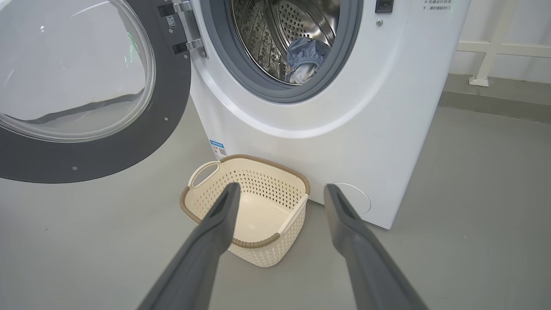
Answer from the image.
what is distance of the surface at column 308, row 101 to the camera
Roughly is fine. Answer: About 41 centimetres.
checking depth order, the surface at column 73, row 247 or the surface at column 119, row 101 nearer the camera? Answer: The surface at column 119, row 101, I think.
i need the depth for the surface at column 71, row 292
Roughly is fine. Answer: Roughly 46 centimetres from the viewpoint.
Find the distance between the surface at column 437, row 148 and the camera. Roughly is fine. Answer: Close to 69 centimetres.
